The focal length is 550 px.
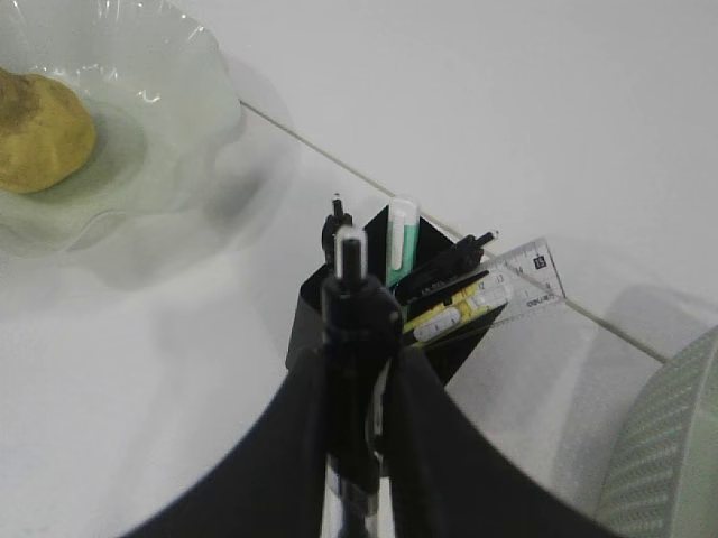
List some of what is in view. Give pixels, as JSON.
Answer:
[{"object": "clear plastic ruler", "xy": [521, 278]}]

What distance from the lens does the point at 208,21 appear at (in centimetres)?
46.8

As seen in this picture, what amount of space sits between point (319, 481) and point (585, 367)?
0.315 meters

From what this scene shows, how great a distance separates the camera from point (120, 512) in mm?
278

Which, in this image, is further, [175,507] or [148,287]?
[148,287]

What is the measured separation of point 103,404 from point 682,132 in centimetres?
49.7

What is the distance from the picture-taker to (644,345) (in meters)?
0.373

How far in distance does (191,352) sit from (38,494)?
0.326ft

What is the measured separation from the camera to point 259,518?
0.201ft

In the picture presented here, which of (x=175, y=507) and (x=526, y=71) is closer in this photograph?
(x=175, y=507)

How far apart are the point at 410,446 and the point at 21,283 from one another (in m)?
0.323

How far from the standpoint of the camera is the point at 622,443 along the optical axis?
1.046 ft

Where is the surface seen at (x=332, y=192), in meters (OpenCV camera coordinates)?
(-0.021, -0.040, 0.399)

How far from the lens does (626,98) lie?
0.499m

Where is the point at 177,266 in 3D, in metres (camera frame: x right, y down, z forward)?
(-0.117, 0.012, 0.352)

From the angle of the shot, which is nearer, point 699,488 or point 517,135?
point 699,488

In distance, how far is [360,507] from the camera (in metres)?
0.123

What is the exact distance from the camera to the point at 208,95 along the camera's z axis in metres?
0.375
